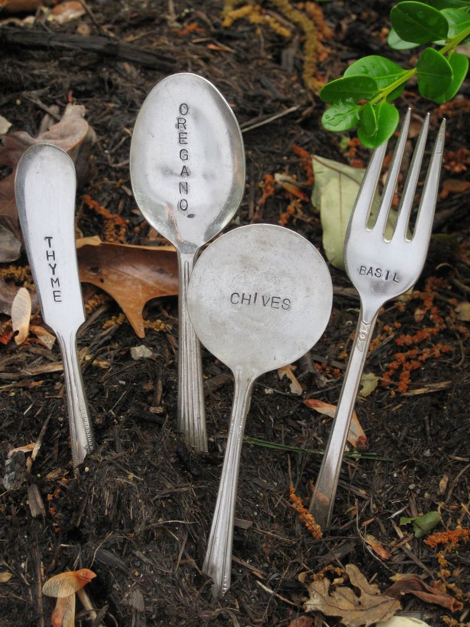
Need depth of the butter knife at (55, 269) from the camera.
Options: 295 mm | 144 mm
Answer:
295 mm
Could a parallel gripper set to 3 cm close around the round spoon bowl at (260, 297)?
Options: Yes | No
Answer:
No
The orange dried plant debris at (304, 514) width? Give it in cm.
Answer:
0.4 cm
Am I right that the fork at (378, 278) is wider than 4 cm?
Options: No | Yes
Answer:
No
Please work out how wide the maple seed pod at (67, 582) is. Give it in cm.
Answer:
0.6 cm
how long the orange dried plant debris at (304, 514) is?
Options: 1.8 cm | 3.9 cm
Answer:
1.8 cm
